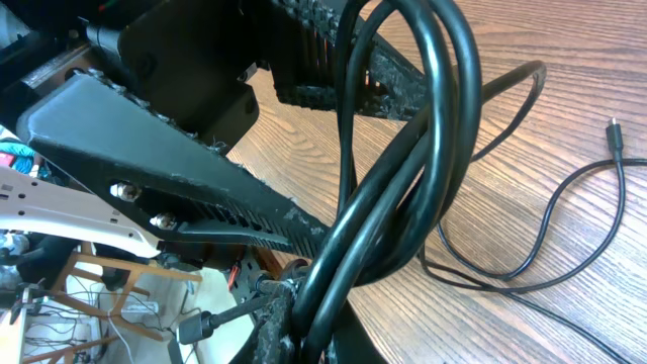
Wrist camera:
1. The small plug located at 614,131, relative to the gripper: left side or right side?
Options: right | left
right
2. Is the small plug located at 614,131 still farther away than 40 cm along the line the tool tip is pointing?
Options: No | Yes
No
